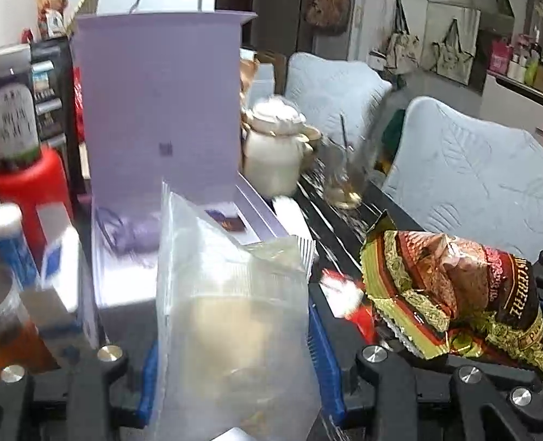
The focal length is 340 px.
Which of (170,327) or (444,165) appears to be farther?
(444,165)

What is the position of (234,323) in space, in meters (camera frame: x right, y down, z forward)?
(-0.010, 0.030, 0.093)

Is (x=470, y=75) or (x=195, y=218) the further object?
(x=470, y=75)

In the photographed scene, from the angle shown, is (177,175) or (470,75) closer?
(177,175)

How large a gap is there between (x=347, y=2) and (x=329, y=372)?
7.858 ft

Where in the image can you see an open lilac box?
(164, 184)

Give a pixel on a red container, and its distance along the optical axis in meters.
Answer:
[39,184], 0.264 meters

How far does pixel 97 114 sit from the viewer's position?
0.376 meters

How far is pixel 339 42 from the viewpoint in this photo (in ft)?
6.889

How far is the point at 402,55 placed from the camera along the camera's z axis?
6.305ft

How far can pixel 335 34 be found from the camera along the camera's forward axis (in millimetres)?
2116

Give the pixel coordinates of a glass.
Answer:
[343, 174]

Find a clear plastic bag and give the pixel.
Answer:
(229, 326)

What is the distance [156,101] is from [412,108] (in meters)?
0.471

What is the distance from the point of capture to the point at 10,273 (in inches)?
8.02

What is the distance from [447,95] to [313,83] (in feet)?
5.474

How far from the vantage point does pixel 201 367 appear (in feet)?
0.279

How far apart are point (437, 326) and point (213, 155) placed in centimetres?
41.1

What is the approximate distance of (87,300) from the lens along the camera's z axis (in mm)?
276

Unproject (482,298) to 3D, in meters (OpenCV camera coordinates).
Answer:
(0.088, 0.033, 0.116)

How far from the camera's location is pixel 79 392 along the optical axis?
59 mm

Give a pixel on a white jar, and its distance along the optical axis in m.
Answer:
(273, 152), 0.493 m
